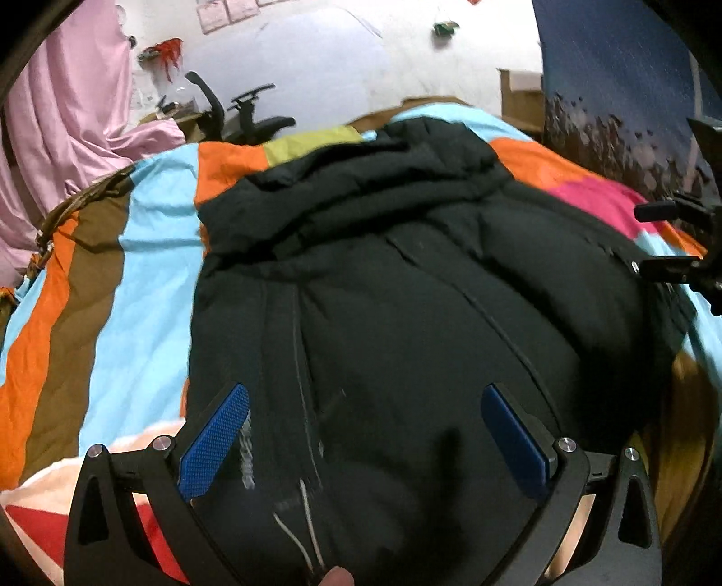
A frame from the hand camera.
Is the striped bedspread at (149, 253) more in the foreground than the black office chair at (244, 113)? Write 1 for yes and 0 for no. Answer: 1
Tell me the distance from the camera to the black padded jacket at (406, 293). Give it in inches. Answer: I'd estimate 8.7 inches.
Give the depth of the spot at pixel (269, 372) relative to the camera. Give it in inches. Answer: The depth is 6.9 inches.
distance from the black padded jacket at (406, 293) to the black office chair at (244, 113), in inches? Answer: Around 58.0 inches, point to point.
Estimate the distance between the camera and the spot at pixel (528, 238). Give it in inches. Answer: It's roughly 10.2 inches from the lens.
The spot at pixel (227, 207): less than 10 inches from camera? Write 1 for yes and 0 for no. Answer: 0
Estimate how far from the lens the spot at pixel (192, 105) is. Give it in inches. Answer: 46.1 inches or so.
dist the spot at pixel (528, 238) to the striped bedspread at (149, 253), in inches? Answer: 24.5 inches
